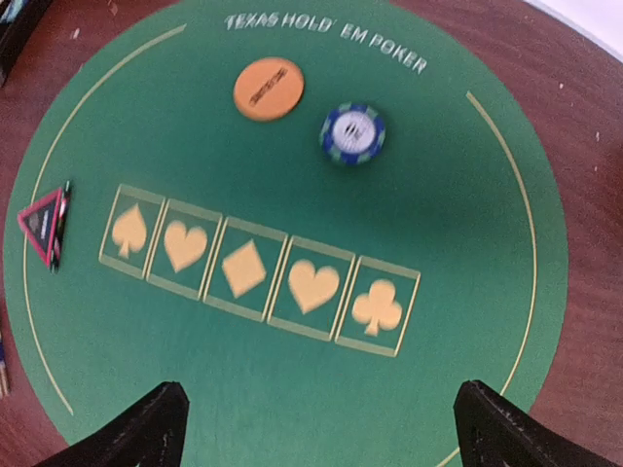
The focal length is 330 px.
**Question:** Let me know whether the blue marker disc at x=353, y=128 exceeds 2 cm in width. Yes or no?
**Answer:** yes

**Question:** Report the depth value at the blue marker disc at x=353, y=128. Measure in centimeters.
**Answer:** Around 20.5 cm.

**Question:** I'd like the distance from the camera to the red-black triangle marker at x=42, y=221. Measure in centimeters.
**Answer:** I'd say 20.2 cm.

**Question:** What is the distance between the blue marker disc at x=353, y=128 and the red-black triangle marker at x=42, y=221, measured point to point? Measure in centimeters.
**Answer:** ~25.1 cm

